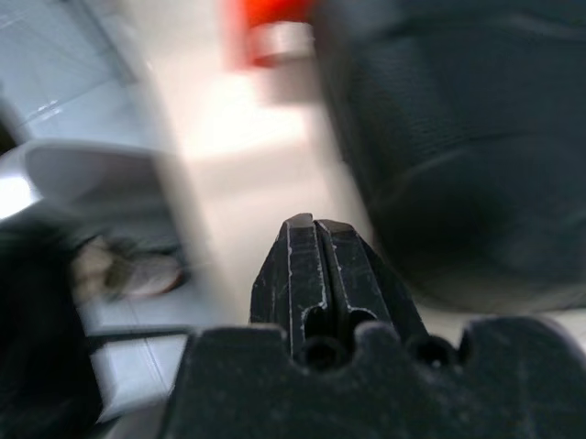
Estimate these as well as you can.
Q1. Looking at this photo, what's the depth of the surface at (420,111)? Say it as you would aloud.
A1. one hundred six millimetres

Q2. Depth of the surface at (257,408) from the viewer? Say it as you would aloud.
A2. forty-seven millimetres

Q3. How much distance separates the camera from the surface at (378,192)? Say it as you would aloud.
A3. one hundred seventeen millimetres

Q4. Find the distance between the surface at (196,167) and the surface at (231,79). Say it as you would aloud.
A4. forty-one millimetres

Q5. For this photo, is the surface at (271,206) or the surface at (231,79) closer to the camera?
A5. the surface at (271,206)

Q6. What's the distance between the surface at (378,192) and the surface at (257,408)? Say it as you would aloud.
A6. eighty-four millimetres

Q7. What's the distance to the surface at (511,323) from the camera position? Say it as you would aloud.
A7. sixty-one millimetres

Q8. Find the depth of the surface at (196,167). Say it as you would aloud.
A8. one hundred thirty-four millimetres

